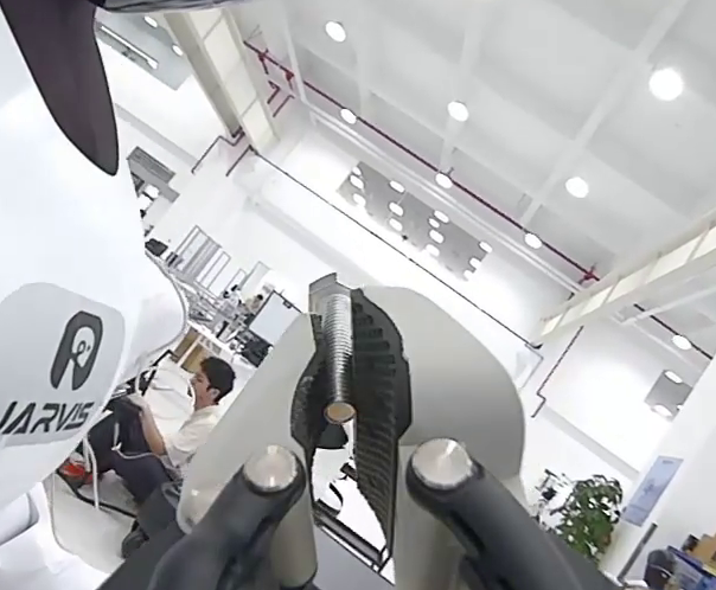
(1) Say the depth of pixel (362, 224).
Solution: Looks like 821.1 cm.
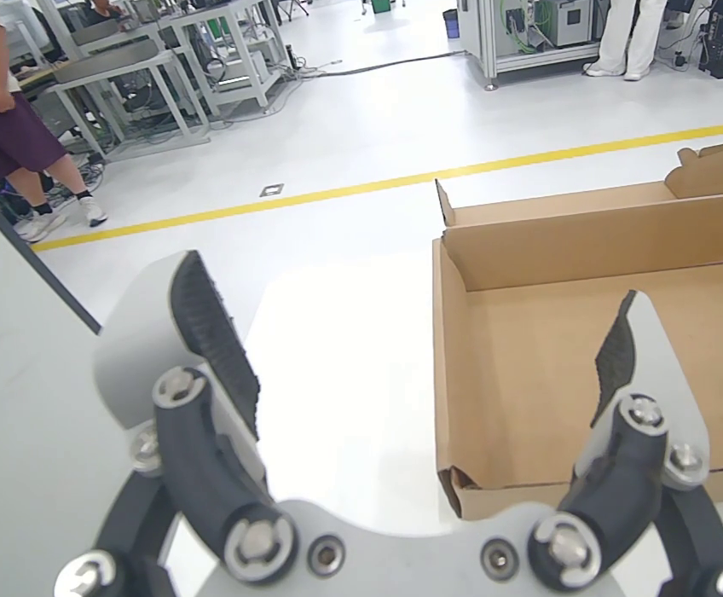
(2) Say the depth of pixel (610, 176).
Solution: Looks like 167.1 cm.
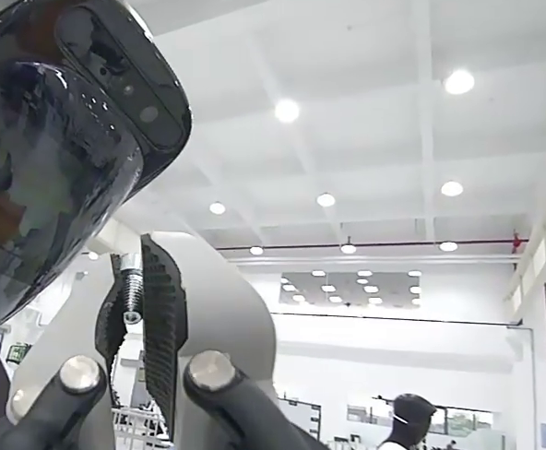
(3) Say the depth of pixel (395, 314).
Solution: Looks like 792.7 cm.
